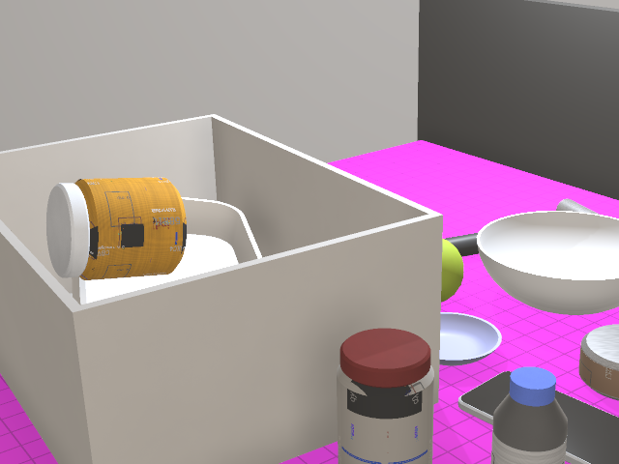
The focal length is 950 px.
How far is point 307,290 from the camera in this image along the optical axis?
0.70 m

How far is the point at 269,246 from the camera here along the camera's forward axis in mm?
1000

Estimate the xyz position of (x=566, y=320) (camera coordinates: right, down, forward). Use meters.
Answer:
(0.254, 0.087, 0.942)

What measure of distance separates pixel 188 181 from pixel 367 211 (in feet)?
1.00

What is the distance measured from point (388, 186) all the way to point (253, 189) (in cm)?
37.9

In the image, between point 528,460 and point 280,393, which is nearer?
point 528,460

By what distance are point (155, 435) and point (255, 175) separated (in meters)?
0.39

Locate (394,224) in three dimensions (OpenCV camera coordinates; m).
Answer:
(0.065, -0.006, 0.728)

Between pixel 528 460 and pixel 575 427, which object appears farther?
pixel 575 427

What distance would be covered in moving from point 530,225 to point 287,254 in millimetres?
454

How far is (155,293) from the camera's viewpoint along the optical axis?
0.63 meters

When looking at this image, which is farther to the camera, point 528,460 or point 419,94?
point 419,94

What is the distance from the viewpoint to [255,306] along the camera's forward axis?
676 millimetres

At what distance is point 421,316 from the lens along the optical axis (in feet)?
2.51

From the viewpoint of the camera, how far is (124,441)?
25.61 inches

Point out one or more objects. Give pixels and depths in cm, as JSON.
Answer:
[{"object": "jar", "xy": [385, 398], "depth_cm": 65.2}, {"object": "bottle", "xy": [529, 420], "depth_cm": 63.2}, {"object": "bowl", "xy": [571, 257], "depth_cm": 104.2}]

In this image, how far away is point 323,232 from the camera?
0.90 metres

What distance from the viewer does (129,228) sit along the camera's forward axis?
0.76m
